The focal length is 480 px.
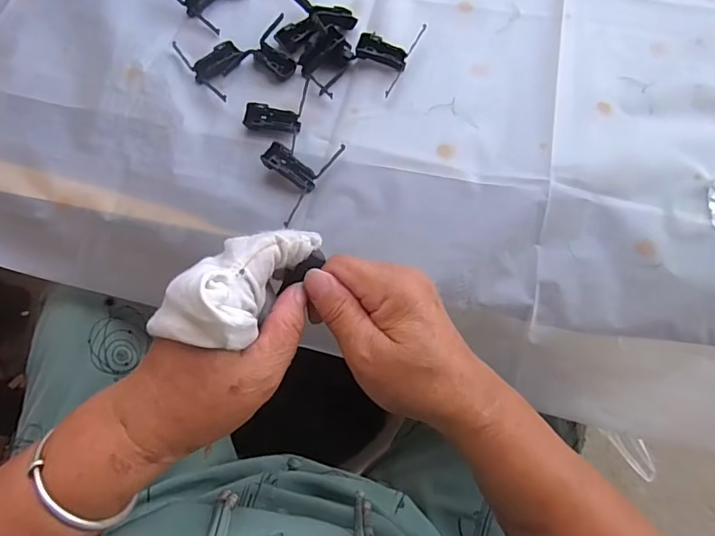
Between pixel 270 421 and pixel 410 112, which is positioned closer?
pixel 410 112

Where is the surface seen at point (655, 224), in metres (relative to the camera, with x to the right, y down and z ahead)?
(0.232, -0.035, 0.385)

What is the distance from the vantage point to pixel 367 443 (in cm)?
63.8

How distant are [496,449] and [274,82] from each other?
0.348 meters

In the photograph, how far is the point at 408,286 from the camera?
0.839 ft

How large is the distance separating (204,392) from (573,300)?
0.272 meters

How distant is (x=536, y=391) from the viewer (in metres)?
0.370

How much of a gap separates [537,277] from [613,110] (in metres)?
0.176

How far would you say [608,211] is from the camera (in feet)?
1.273

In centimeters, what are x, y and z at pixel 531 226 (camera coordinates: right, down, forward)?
(13.5, -3.4, 37.9)

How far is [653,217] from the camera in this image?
15.27 inches

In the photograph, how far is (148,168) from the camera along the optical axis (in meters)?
0.386

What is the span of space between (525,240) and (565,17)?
0.238m

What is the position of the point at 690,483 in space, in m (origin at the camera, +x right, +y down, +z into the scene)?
(0.526, 0.339, 0.822)

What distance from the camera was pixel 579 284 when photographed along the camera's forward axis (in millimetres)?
368

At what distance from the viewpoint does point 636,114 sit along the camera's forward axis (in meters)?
0.419

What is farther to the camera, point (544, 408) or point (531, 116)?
point (531, 116)

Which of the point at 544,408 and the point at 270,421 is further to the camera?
the point at 270,421

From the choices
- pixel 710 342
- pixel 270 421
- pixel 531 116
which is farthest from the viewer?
pixel 270 421

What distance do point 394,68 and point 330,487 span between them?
355 mm

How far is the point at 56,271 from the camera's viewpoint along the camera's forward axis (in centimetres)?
38.9

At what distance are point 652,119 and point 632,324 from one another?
18.7cm

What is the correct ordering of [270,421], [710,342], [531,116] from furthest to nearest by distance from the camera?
[270,421]
[531,116]
[710,342]
